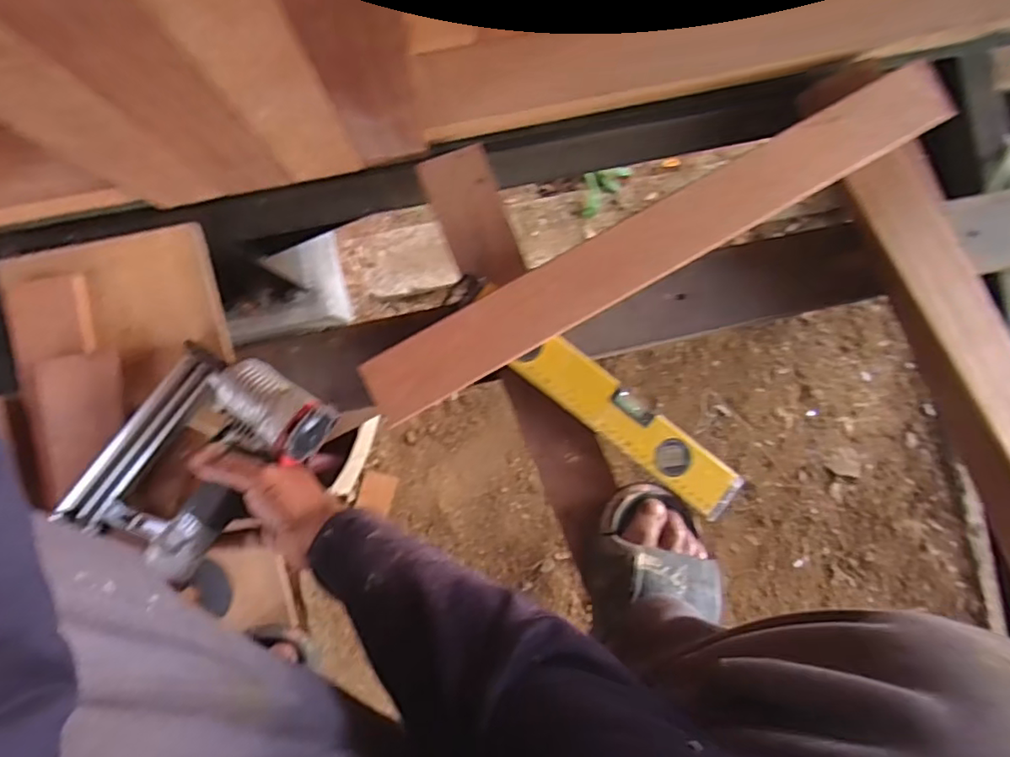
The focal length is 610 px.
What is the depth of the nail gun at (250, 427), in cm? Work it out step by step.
Endpoints: (302, 388), (155, 571)
True span ≈ 20.8 cm
Span in pixels = √((302 - 155)² + (571 - 388)²) = 235 px
Distance = focal length × true span / span in pixels = 610 × 20.8 / 235 = 54.0 cm
